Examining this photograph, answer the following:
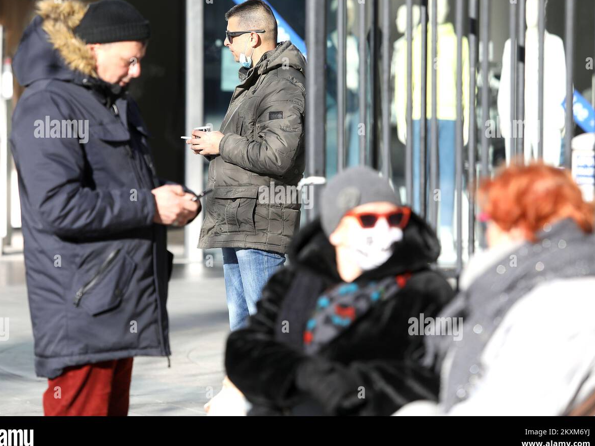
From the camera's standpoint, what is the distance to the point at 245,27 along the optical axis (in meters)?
9.47

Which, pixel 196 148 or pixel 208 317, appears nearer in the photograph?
pixel 196 148

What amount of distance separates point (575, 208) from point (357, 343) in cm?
80

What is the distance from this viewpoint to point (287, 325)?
604 centimetres

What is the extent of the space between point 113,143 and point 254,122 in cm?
258

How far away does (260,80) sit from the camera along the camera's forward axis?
931 centimetres

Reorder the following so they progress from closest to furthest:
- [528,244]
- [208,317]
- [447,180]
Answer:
[528,244], [208,317], [447,180]

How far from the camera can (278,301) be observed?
20.1 feet

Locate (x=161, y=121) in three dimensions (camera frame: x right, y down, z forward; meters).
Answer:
(-1.87, -1.39, 28.69)

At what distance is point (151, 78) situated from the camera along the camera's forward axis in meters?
28.0

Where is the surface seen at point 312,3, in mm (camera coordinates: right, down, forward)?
(53, -791, 7546)

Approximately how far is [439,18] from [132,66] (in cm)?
1377

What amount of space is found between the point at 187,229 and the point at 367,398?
15524mm

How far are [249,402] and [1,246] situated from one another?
16.9 meters

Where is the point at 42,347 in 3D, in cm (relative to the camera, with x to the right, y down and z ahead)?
(-79, 39, 652)

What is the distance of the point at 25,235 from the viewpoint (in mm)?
6628

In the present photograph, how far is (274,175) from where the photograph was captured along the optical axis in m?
9.21

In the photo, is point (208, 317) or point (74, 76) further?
point (208, 317)

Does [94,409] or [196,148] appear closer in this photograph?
[94,409]

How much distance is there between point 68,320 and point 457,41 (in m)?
1.94

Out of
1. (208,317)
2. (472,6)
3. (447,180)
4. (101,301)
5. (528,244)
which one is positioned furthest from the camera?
(447,180)

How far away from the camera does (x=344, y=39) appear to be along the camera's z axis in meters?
7.40
